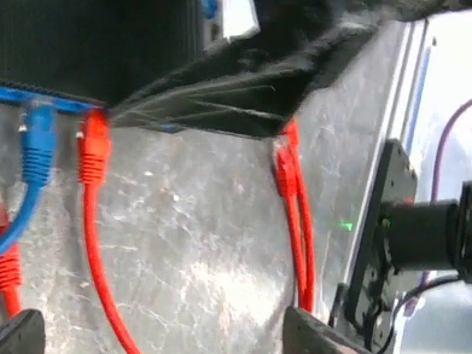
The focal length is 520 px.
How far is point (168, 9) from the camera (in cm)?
25.6
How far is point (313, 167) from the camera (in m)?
0.412
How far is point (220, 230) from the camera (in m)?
0.327
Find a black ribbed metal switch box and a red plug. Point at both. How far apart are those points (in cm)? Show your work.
Black ribbed metal switch box: pixel (68, 30), depth ~ 21.6 cm
Red plug: pixel (93, 137), depth ~ 23.6 cm
Offset across the image ~ 4.1 cm
Depth offset = 23.6 - 21.6 = 2.0 cm
Distance = sqrt(offset across the image**2 + depth offset**2) = sqrt(4.1**2 + 2.0**2) = 4.6 cm
